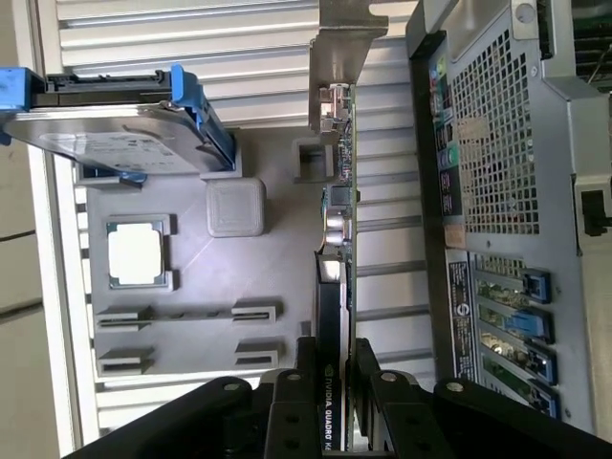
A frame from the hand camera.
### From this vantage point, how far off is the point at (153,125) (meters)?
It's roughly 0.193 m from the lens.

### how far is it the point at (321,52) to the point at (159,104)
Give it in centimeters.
Looks like 8.3 cm.

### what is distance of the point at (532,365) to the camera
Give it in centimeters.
The point at (532,365) sits about 20.2 cm away.

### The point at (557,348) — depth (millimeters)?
I'd estimate 182 mm.

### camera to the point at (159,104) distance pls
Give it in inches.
Approximately 6.9 in.

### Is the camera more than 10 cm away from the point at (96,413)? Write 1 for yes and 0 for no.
1

